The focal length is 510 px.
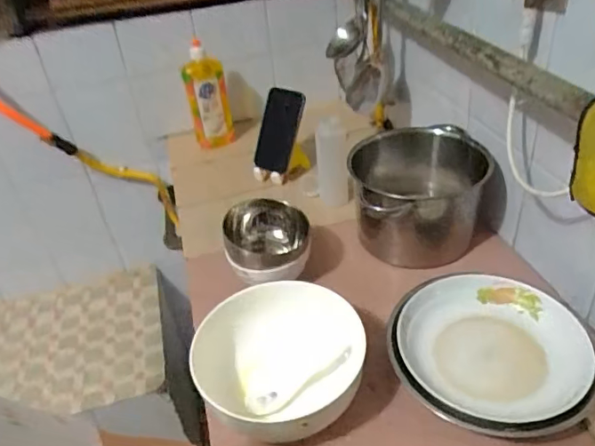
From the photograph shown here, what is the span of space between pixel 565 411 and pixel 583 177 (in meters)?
0.220

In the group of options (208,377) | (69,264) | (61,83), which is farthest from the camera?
(69,264)

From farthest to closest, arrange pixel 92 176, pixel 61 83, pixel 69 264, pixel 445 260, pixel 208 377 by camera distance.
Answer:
pixel 69 264
pixel 92 176
pixel 61 83
pixel 445 260
pixel 208 377

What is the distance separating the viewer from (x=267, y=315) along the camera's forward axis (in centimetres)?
60.2

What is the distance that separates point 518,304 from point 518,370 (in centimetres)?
10.3

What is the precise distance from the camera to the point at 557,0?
0.530 m

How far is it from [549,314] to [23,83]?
957 millimetres

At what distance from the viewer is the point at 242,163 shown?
1018 millimetres

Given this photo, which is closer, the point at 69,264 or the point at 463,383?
the point at 463,383

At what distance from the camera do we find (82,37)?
0.932 metres

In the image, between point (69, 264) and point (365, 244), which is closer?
point (365, 244)

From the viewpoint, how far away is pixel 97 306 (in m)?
1.254

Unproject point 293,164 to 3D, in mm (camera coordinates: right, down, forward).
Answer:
(-7, -111, 967)

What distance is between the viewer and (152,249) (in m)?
1.288

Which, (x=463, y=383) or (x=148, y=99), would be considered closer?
(x=463, y=383)

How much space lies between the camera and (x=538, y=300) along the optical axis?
1.980 feet

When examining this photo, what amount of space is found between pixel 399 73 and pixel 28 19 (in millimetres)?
689

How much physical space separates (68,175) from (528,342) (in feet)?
3.075

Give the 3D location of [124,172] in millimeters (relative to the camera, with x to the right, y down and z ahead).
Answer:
(-381, -111, 1122)

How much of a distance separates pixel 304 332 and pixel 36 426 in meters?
0.352

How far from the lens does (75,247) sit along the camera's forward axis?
1.201 m

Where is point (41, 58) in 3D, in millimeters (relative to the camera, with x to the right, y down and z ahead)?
(-476, -306, 943)

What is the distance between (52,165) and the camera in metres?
1.055
